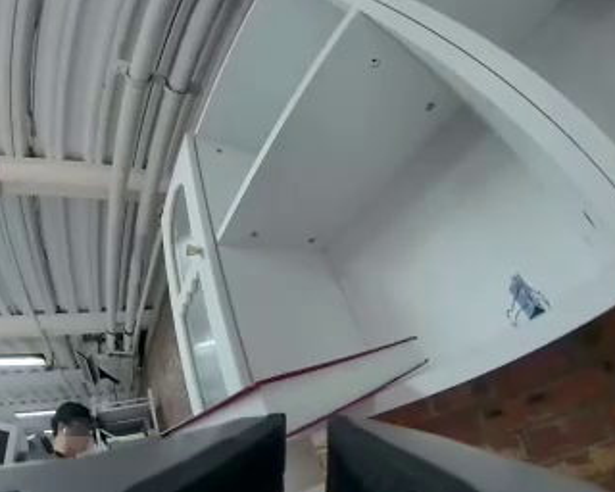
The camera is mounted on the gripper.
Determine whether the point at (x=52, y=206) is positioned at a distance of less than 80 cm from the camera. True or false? false
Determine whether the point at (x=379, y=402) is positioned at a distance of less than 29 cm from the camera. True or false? true
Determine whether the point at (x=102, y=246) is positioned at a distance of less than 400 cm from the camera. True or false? true
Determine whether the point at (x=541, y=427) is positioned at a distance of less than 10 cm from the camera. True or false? false
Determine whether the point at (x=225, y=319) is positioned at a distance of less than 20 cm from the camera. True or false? false
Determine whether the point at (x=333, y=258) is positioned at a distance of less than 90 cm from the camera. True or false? true
